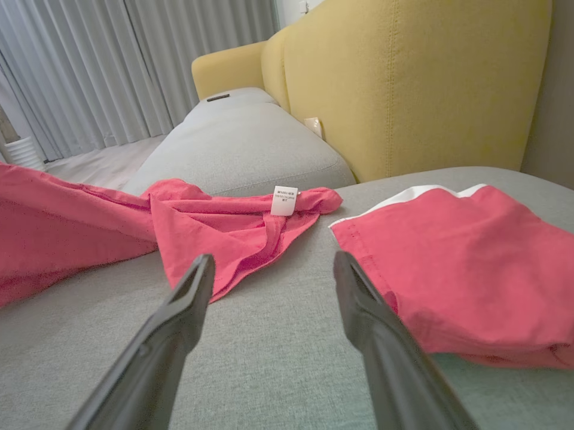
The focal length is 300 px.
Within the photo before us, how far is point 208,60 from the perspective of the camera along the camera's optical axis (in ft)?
8.426

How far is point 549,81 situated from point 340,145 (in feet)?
1.294

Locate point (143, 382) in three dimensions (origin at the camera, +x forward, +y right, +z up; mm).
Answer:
(57, -30, -35)

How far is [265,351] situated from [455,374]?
4.36 inches

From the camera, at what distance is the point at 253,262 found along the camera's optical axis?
10.21 inches

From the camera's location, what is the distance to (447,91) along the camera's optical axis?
0.514 metres

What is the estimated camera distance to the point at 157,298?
9.63 inches

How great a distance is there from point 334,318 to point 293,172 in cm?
44.5

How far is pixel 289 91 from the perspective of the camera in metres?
1.452

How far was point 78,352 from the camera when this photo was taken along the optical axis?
0.204 metres

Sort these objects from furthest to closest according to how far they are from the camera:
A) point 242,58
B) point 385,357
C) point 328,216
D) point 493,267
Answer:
point 242,58 → point 328,216 → point 493,267 → point 385,357

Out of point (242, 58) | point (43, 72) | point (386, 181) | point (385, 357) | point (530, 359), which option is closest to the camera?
point (385, 357)

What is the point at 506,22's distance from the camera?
47.9cm

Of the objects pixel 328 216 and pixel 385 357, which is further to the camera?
pixel 328 216

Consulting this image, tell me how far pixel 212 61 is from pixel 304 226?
2.683 metres

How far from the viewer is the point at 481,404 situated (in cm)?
14.5

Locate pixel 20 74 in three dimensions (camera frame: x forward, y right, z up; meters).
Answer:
(2.983, -2.821, 1.502)

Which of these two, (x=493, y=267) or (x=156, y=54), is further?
(x=156, y=54)

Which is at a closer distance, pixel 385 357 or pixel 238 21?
pixel 385 357

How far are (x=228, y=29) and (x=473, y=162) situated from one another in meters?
3.374

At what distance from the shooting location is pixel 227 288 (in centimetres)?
24.0

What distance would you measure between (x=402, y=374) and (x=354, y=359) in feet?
0.401

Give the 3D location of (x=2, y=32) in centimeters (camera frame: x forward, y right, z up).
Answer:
(280.5, -285.9, 185.3)
